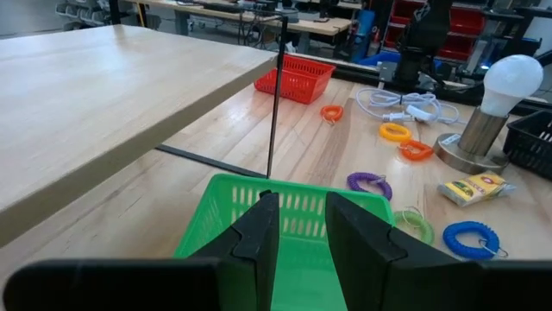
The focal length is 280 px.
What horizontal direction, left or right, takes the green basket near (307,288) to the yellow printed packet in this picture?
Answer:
right
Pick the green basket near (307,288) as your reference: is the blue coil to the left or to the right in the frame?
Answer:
right
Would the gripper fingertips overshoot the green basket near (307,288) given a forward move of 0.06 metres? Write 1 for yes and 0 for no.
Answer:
0
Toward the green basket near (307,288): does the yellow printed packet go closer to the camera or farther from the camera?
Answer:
closer
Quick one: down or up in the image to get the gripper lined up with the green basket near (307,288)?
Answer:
down
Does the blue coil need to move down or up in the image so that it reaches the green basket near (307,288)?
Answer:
down
